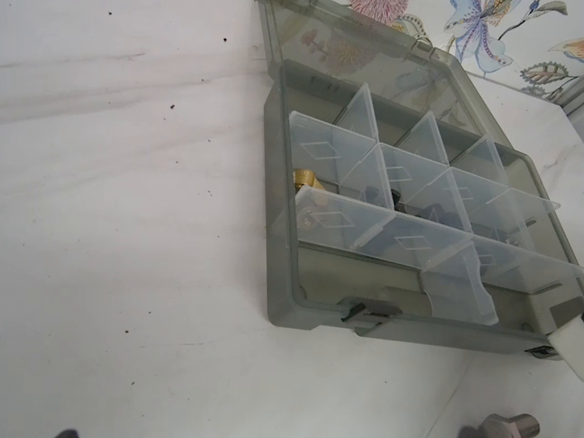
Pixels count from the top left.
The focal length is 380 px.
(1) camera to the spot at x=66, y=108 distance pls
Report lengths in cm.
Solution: Maybe 24.8 centimeters.
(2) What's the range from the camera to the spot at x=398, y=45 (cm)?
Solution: The camera is 52.1 centimeters from the spot at x=398, y=45.
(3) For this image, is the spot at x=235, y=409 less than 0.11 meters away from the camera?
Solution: No
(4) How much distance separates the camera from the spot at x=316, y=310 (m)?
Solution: It's roughly 0.210 meters from the lens.
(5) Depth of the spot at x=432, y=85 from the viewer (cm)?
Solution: I'd say 51.0 centimeters.
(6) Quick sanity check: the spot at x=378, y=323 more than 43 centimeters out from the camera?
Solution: No
